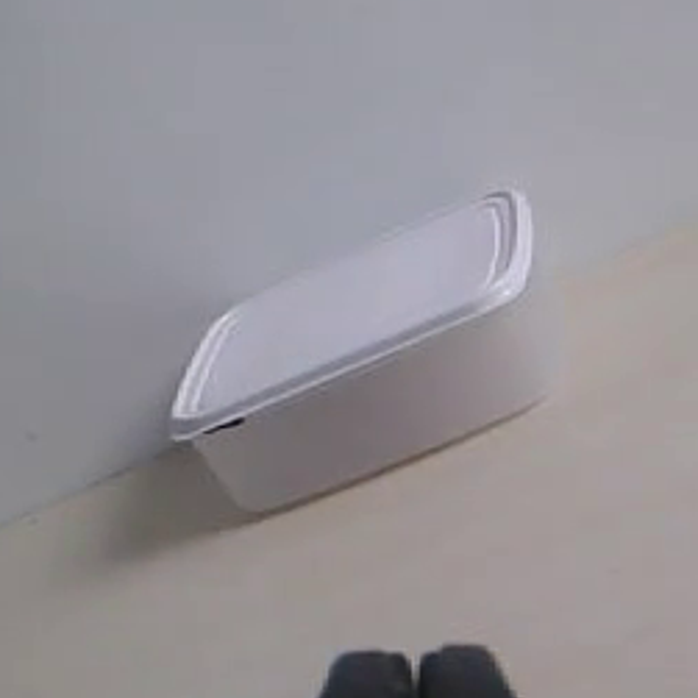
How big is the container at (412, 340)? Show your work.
True size ~ 17.9 cm
Edges: (181, 441), (536, 288)
Size in the image = sqrt((536 - 181)**2 + (441 - 288)**2) = 387 px
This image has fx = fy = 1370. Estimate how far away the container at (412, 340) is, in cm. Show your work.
Distance = focal length * true size / size in the image = 1370 * 17.9 / 387 = 63.4 cm
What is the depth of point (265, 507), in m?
0.658
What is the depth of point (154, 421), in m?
0.778
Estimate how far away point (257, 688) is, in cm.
54.2
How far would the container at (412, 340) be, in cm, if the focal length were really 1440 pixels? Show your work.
Distance = focal length * true size / size in the image = 1440 * 17.9 / 387 = 66.6 cm
